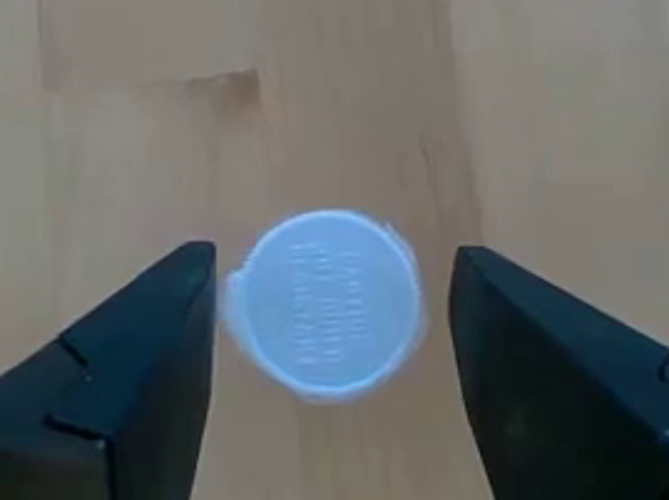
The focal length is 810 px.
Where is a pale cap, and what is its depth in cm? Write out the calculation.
Position in the image: (324, 302)
Edges: (263, 236), (397, 370)
Size in pixels = √((397 - 263)² + (370 - 236)²) = 190 px
Real size ≈ 2.8 cm
Depth = focal length · real size / size in pixels = 810 · 2.8 / 190 = 11.9 cm
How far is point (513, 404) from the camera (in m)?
0.083
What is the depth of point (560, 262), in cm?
18.4
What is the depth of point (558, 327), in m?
0.077
